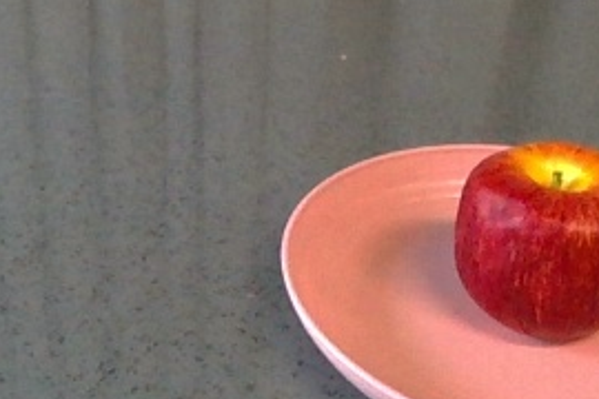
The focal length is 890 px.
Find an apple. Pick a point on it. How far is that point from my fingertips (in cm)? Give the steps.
Where the fingertips would meet: at (316, 367), depth ≈ 10.2 cm
Apple: at (553, 213), depth ≈ 30.3 cm
Ahead = object depth − fingertip depth = 30.3 − 10.2 = 20.1 cm
Right of the fingertips ≈ 9.9 cm
Down from the fingertips ≈ -1.0 cm
Total distance = √(ahead² + right² + down²) = √(20.1² + 9.9² + (-1.0)²) = 22.4 cm
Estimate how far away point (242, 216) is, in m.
0.427
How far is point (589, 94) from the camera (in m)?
0.566
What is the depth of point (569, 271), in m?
0.302
